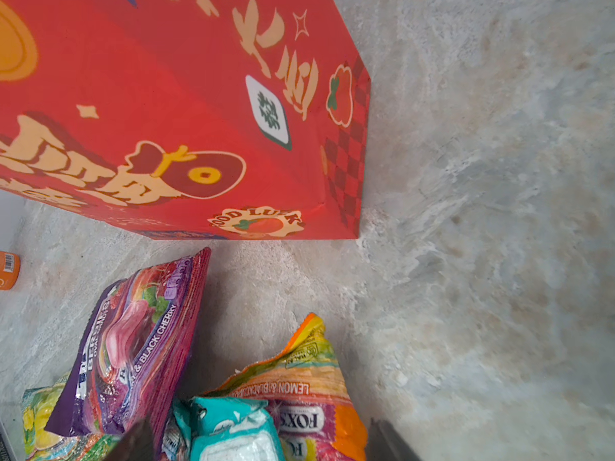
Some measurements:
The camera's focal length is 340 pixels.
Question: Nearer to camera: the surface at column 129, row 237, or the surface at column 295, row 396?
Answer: surface at column 295, row 396

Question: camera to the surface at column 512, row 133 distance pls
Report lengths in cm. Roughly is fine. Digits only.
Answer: 21

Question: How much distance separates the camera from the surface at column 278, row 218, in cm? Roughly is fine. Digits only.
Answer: 20

